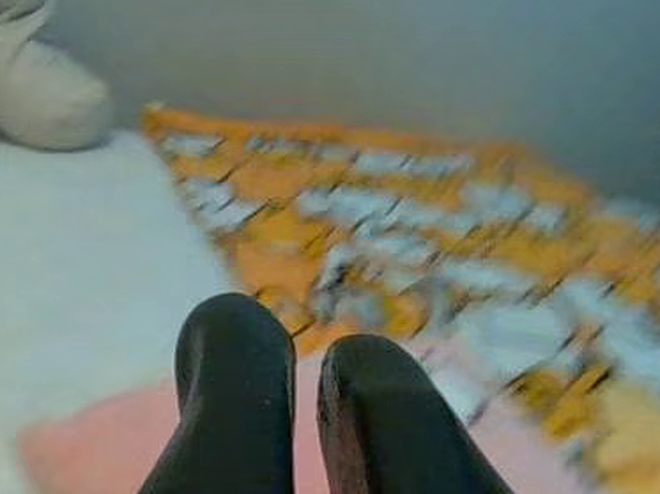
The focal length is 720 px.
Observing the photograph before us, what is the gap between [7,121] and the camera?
101.9 cm

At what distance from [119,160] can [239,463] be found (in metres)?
1.04

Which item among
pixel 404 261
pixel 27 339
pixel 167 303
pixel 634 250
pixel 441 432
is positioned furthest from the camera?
pixel 634 250

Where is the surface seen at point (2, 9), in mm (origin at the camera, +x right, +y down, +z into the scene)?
(-461, -335, 1002)

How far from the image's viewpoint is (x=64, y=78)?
40.60 inches

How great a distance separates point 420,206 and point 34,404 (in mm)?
678

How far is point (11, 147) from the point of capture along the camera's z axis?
1.02 metres

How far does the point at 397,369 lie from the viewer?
88 millimetres

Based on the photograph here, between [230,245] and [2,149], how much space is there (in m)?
0.42

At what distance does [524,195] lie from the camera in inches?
47.47

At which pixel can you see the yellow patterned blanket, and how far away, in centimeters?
(526, 261), 92.7 centimeters

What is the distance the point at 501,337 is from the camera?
71.9 centimetres

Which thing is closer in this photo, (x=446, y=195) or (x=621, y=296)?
(x=621, y=296)

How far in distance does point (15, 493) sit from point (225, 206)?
0.55 metres

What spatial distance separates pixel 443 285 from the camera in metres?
0.81

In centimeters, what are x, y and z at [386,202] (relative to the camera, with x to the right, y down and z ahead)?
(7.8, -6.0, 104.3)

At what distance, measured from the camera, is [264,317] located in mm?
101

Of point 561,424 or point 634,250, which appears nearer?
point 561,424
